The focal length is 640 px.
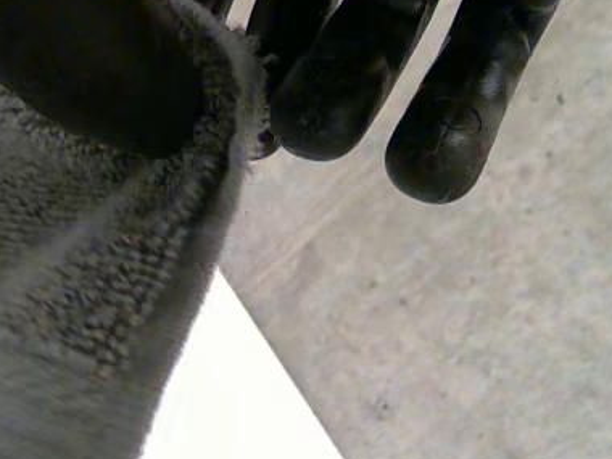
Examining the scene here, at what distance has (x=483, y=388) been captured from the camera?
2.226 ft

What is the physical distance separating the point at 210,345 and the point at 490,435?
0.996ft

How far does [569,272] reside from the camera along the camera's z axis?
2.121 ft

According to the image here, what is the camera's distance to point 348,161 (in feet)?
2.465

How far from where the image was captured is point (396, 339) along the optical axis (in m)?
0.719

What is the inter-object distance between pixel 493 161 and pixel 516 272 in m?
0.116

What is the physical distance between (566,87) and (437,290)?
24.2cm

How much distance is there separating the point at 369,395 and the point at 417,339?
0.285 ft

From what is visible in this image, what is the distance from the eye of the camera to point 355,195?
74.7 centimetres

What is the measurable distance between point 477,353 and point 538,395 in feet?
0.223

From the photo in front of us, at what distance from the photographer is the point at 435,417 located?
698 millimetres

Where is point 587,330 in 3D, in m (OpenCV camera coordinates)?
(0.267, 0.096, 0.638)

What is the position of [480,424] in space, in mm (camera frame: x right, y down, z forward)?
(177, 199, 678)

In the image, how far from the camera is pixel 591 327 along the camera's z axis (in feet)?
2.088

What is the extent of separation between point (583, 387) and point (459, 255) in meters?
0.169

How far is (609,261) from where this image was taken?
0.631m

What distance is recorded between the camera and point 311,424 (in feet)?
2.417

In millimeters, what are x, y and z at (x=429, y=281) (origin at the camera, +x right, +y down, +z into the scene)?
(131, 55, 706)
